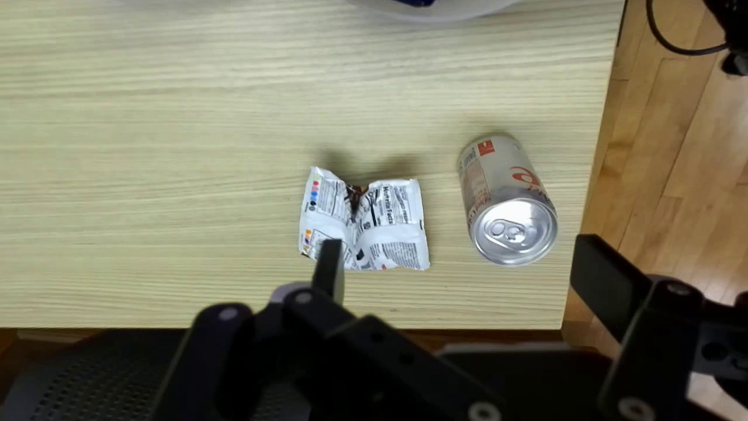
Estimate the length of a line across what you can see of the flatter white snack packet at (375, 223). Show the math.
Actual span ≈ 11.2 cm
Endpoints: (300, 214), (424, 229)
Span in the image = √((424 - 300)² + (229 - 214)²) = 125 px
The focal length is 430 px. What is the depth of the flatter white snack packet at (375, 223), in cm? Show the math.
Depth = focal length × actual span / span in the image = 430 × 11.2 / 125 = 38.5 cm
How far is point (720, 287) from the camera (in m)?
1.290
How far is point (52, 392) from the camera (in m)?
0.674
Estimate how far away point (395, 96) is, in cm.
34.2
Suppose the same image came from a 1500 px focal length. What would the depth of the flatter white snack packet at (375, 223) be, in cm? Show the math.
Depth = focal length × actual span / span in the image = 1500 × 11.2 / 125 = 134.4 cm
